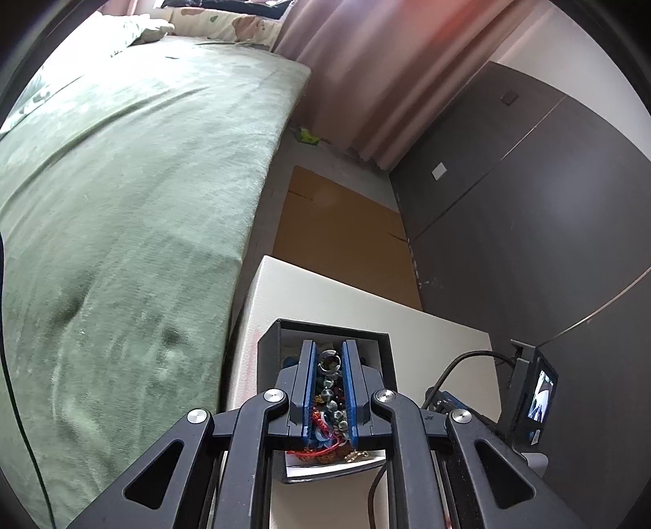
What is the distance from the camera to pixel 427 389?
0.924ft

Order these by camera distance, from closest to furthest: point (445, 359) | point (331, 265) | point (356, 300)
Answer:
point (356, 300) < point (445, 359) < point (331, 265)

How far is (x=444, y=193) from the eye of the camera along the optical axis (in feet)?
3.59

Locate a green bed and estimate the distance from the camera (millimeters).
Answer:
(122, 183), 210 millimeters

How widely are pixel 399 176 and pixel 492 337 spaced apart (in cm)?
120.3

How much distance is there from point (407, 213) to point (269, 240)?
0.86m

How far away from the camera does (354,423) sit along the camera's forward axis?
72 millimetres

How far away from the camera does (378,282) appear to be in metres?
1.01

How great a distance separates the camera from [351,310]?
0.29 m

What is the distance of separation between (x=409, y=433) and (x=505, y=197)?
1.04 metres

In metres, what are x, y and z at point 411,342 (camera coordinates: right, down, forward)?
(0.110, 0.078, 0.309)

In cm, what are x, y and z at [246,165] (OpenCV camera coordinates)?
(-12.2, -17.8, 33.7)

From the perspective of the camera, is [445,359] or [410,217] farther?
[410,217]

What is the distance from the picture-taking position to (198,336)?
19.1cm

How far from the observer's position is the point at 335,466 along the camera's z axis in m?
0.15

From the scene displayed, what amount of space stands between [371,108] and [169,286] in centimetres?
140.8

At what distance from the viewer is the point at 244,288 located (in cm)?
26.2

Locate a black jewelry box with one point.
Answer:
(281, 338)

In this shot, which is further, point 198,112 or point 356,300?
point 198,112
